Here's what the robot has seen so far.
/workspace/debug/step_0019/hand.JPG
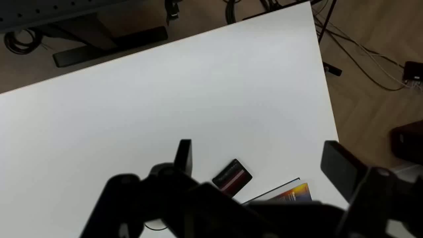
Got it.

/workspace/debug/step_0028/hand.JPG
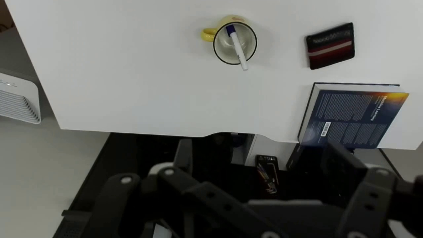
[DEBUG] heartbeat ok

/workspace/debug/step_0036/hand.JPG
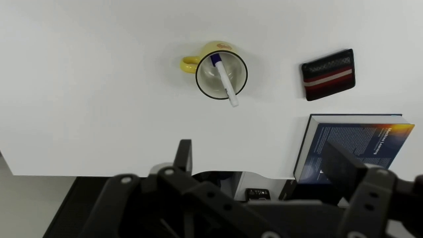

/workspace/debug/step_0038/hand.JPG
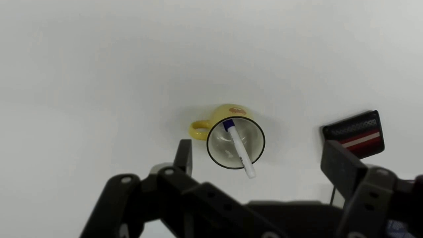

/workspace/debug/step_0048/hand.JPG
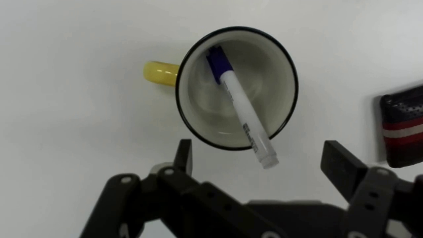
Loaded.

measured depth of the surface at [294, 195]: 315 mm.
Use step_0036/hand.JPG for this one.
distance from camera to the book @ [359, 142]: 607 mm.
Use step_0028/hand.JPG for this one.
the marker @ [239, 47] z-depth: 549 mm.
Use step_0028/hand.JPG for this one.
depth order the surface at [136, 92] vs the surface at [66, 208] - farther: The surface at [66, 208].
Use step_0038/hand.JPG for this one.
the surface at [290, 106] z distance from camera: 461 mm.
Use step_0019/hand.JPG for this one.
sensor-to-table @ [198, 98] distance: 735 mm.
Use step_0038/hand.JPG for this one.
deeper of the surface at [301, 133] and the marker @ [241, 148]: The surface at [301, 133].
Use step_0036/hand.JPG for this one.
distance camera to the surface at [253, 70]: 530 mm.
